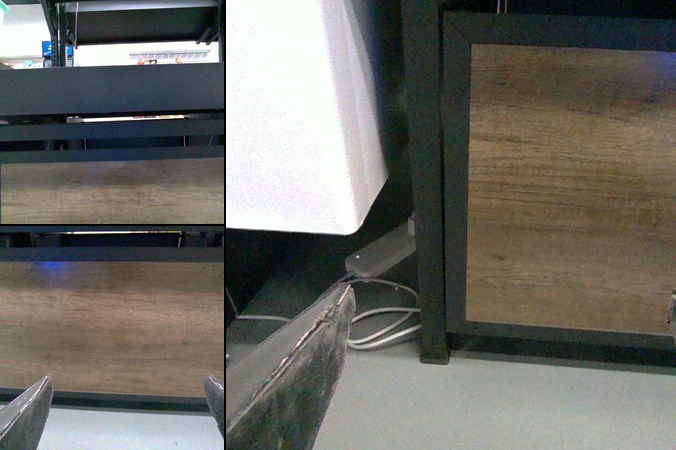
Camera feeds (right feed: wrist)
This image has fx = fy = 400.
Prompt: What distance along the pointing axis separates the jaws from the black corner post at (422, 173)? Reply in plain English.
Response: The axial distance from the jaws to the black corner post at (422, 173) is 36.2 cm.

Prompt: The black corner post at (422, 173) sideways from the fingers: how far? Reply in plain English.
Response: The left-right offset of the black corner post at (422, 173) with respect to the end effector is 7.2 cm left.

